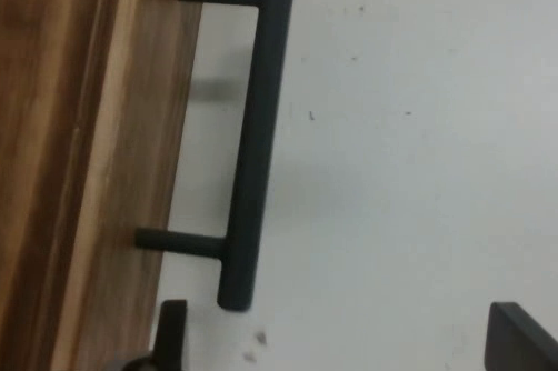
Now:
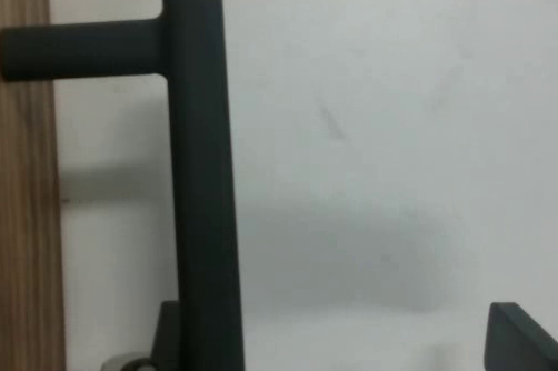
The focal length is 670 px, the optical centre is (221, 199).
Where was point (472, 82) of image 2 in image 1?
out of view
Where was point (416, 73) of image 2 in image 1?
out of view
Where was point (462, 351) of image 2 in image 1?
out of view
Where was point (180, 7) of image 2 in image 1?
moved
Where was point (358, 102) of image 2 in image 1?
out of view
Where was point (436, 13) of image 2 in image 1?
out of view
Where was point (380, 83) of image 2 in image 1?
out of view
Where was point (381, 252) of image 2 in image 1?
out of view
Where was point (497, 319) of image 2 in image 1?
on the gripper
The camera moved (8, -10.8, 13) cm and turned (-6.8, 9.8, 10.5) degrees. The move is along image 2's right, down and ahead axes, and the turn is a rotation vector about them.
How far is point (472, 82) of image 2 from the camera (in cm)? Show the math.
Match in image 1: out of view, so can't triangulate
Depth by eye ≈ 24.1 cm
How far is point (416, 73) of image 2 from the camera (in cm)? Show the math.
Match in image 1: out of view, so can't triangulate
Depth by eye ≈ 24.1 cm
